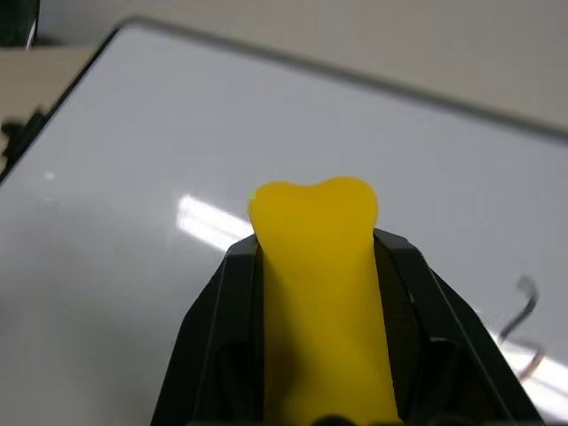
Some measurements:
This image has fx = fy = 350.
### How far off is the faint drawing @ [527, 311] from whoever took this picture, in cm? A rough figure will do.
11 centimetres

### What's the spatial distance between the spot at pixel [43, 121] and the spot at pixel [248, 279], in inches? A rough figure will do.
7 inches

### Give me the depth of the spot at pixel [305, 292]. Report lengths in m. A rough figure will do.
0.08 metres

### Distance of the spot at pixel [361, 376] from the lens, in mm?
77 millimetres

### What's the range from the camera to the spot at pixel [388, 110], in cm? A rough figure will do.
15 centimetres

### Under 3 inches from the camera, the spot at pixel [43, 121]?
no

